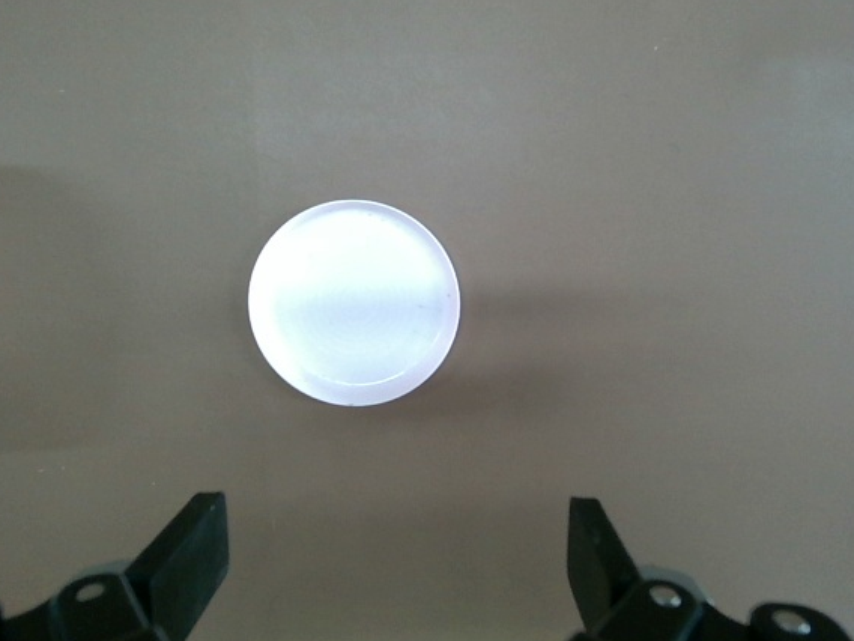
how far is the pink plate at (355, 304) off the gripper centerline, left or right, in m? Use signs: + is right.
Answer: -0.063
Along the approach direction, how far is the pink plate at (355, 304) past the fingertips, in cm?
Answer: 36.8
